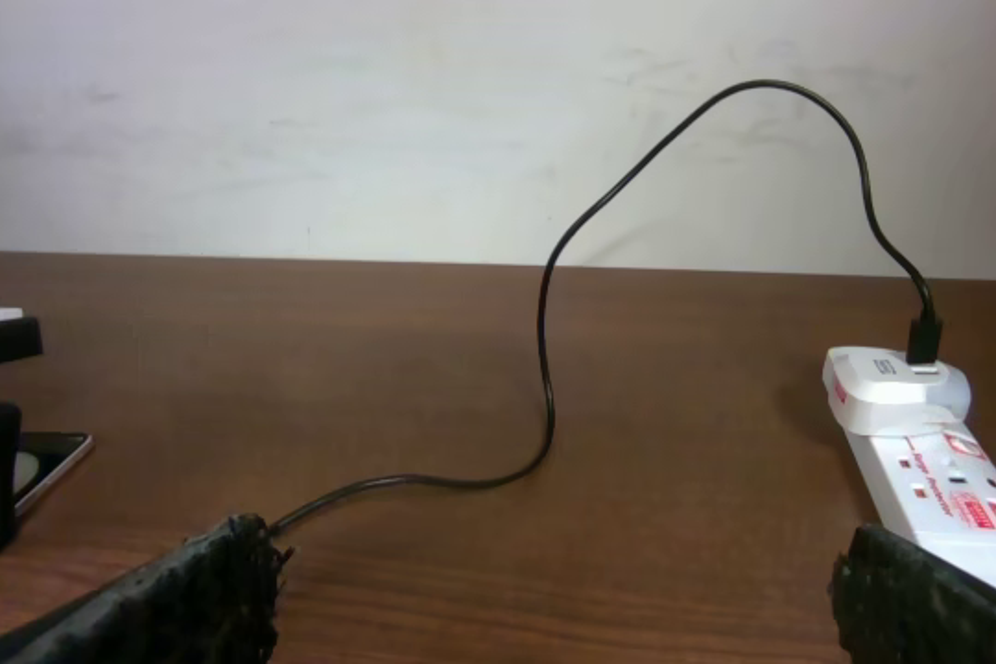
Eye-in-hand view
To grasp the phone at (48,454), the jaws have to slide left.
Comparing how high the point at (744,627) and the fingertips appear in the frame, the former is lower.
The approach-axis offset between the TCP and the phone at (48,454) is 231 mm.
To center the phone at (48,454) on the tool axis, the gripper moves 324 mm to the left and 154 mm down.
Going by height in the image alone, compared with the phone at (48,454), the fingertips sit lower.
